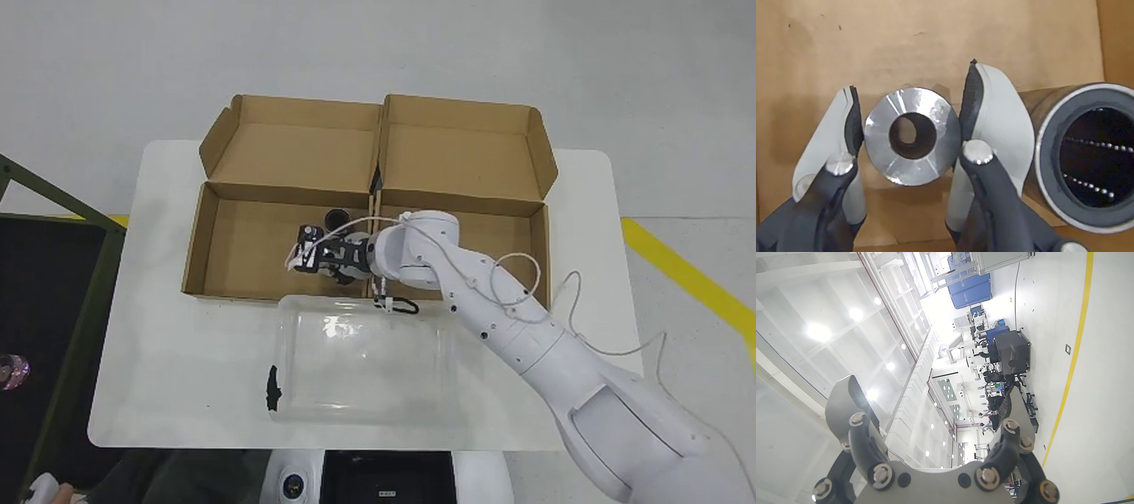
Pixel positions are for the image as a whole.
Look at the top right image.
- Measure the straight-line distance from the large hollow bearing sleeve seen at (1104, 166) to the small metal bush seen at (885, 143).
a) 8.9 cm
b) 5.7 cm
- a
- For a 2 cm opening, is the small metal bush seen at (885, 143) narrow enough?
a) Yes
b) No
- b
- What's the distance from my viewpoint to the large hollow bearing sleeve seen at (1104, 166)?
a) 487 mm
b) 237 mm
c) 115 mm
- c
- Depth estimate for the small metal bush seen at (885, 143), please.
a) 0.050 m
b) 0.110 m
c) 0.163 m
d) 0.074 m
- b
